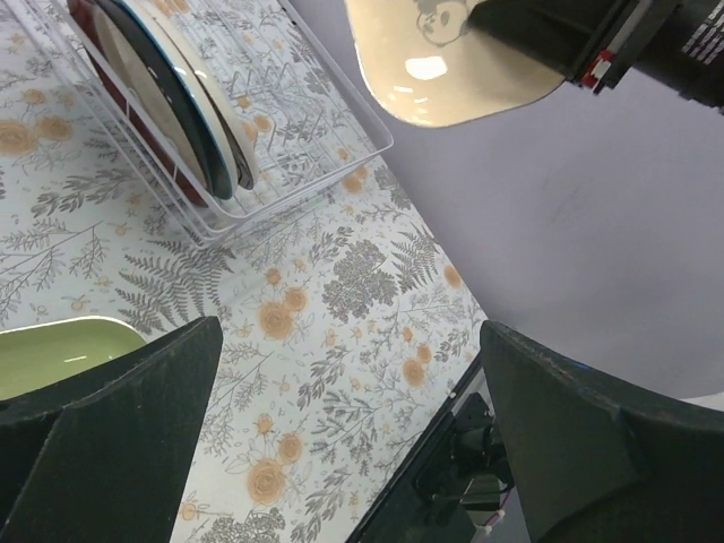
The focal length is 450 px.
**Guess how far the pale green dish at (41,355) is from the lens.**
~0.345 m.

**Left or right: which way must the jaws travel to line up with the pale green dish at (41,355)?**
Left.

